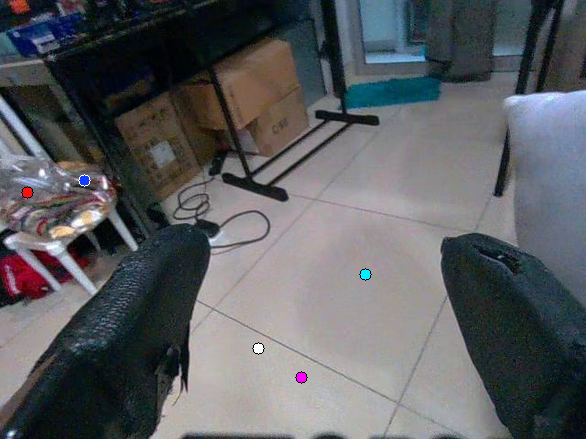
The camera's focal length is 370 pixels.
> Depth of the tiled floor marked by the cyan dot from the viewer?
104.3 cm
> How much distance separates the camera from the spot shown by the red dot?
101.2 cm
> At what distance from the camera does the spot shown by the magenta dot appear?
86.2 cm
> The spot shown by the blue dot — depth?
110.5 cm
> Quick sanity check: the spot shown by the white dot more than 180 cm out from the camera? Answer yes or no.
no
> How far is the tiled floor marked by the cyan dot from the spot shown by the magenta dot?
33.1 cm
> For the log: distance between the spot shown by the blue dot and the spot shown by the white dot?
71.7 cm
